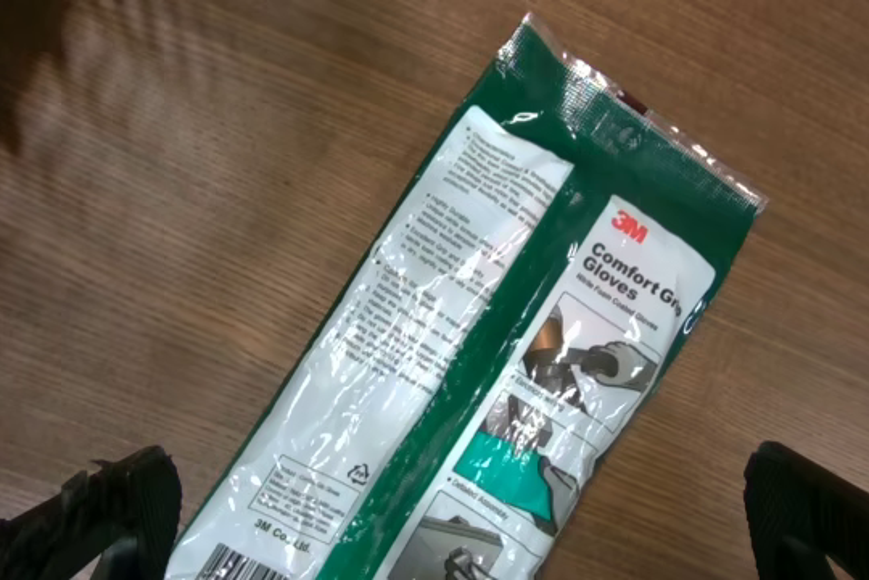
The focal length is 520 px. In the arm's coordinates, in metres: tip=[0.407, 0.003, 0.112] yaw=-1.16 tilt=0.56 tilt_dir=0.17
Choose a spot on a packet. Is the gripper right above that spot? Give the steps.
Packet: at (490, 371)
Going straight down, the gripper lands at: (429, 400)
Gap right in the image ≈ 0.024 m
Gap up in the image ≈ 0.011 m
Image right, in the arm's axes = (cos(yaw), sin(yaw)) = (cos(-1.16), sin(-1.16)) = (0.399, -0.917)
Image up, in the arm's axes = (-sin(yaw), cos(yaw)) = (0.917, 0.399)
Move = gap right * image right + gap up * image up = 0.024 * (0.399, -0.917) + 0.011 * (0.917, 0.399) = (0.020, -0.018) m
Goal = tip + move = (0.407, 0.003) + (0.020, -0.018) = (0.427, -0.015) m
Length of the move = sqrt(0.020^2 + (-0.018)^2) = 0.027 m
Lined up (within 0.02 m)? 0.027 >= 0.02, so no
